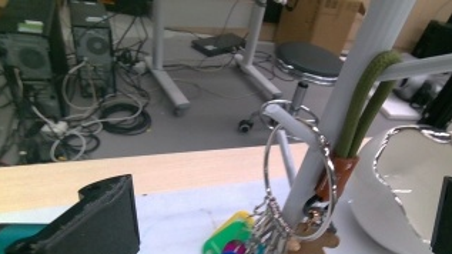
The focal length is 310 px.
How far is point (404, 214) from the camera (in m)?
0.26
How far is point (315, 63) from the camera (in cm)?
121.6
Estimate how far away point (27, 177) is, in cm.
31.8
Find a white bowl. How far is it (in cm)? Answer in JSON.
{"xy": [408, 157], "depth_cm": 33.1}
